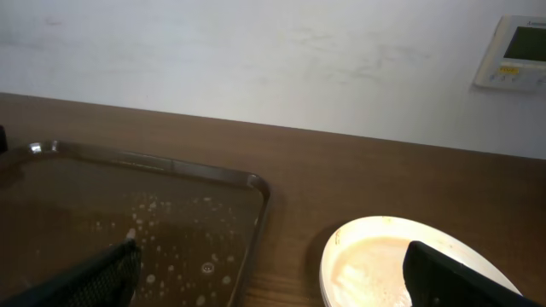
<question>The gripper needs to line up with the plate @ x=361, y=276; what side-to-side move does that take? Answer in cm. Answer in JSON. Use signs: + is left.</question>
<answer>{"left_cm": -9.3}</answer>
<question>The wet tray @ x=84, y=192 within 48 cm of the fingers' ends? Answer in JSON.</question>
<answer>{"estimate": true}</answer>
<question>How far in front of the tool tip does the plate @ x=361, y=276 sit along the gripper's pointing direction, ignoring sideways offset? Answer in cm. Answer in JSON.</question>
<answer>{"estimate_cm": 13.4}</answer>
